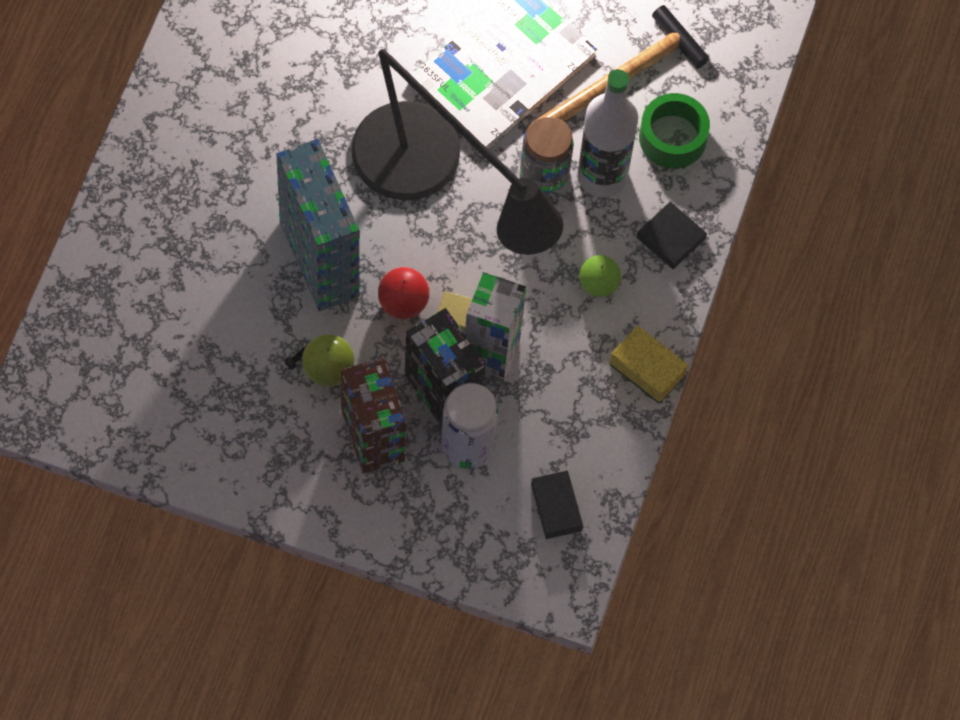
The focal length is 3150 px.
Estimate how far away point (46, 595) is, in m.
5.23
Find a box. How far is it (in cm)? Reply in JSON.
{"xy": [496, 323], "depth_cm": 439.2}
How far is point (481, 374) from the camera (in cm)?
444.0
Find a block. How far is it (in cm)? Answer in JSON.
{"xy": [556, 504], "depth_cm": 447.0}
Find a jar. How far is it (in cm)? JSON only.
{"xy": [547, 153], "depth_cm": 459.5}
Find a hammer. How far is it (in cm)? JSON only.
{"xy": [640, 62], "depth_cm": 476.0}
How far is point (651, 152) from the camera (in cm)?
470.1
